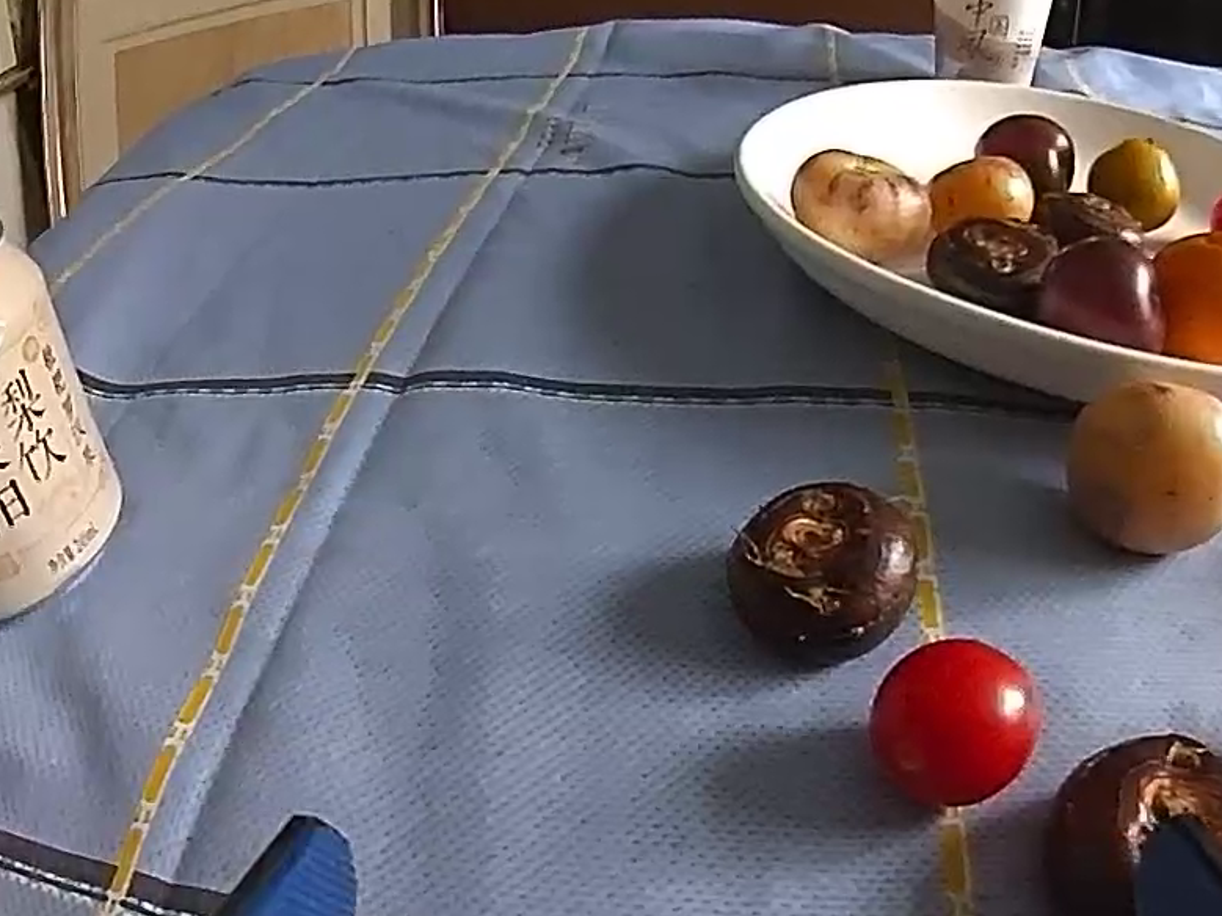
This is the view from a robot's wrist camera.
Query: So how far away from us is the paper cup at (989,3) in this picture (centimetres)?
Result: 43.5 centimetres
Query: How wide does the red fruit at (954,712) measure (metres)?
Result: 0.030 metres
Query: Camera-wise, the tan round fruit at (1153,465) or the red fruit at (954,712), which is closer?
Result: the red fruit
